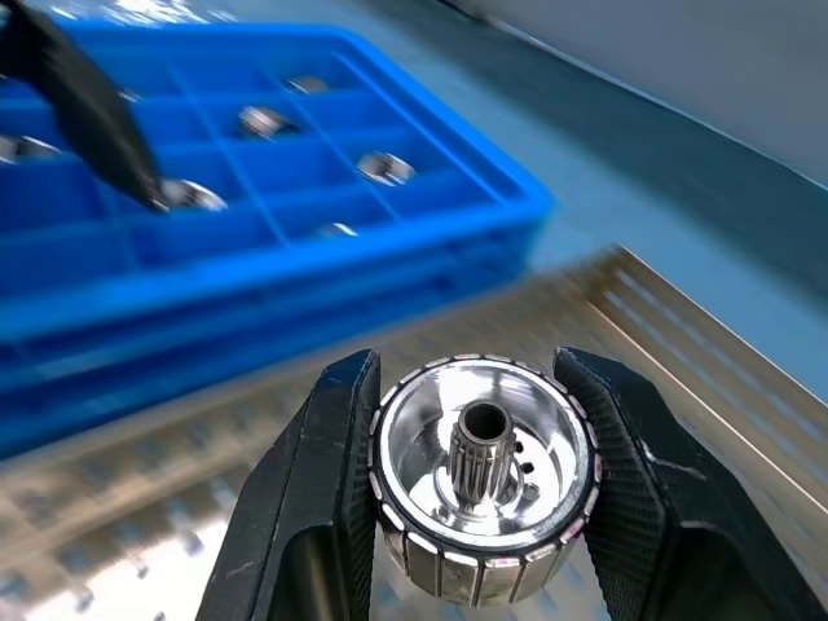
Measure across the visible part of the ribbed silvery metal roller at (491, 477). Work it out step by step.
True size ≈ 3.2 cm
Edge pixels: (378, 501), (597, 455)
Size in the image = √((597 − 378)² + (501 − 455)²) = 224 px
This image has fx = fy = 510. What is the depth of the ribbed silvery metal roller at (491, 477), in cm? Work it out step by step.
Distance = focal length × true size / size in the image = 510 × 3.2 / 224 = 7.3 cm
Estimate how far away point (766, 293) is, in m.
0.34
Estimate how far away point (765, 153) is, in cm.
51.7
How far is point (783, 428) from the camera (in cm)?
23.1
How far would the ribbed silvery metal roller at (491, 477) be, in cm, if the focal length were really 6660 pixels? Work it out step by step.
Distance = focal length × true size / size in the image = 6660 × 3.2 / 224 = 95.1 cm
